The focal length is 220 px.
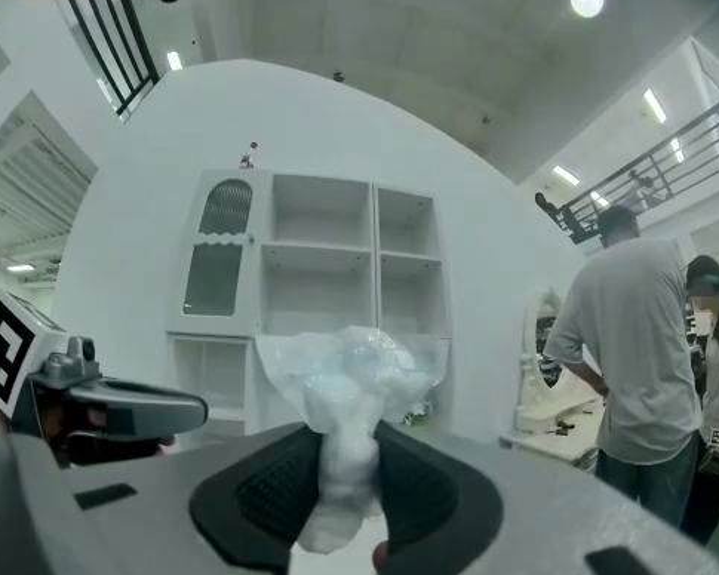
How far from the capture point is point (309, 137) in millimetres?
1198

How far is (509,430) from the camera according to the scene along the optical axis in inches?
39.31

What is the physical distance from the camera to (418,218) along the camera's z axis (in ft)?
3.57

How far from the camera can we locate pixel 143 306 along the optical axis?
72.7 cm

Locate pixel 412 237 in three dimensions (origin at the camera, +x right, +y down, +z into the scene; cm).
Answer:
(27.7, -26.1, 114.7)

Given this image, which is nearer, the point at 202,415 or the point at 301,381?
the point at 301,381

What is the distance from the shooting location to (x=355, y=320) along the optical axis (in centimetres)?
97.5

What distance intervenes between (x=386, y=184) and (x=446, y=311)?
58.8 cm

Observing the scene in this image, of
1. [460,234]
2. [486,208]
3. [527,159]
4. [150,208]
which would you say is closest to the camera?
[150,208]

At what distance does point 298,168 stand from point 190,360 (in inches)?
41.42

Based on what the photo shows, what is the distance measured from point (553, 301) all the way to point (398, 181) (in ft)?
4.37

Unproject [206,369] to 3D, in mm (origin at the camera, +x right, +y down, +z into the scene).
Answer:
(-631, 329, 765)

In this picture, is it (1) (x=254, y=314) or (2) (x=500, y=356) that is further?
(2) (x=500, y=356)

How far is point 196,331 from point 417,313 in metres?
0.91

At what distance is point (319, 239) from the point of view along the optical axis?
3.435ft

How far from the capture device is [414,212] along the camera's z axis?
42.03 inches

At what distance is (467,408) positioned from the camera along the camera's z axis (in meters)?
0.98
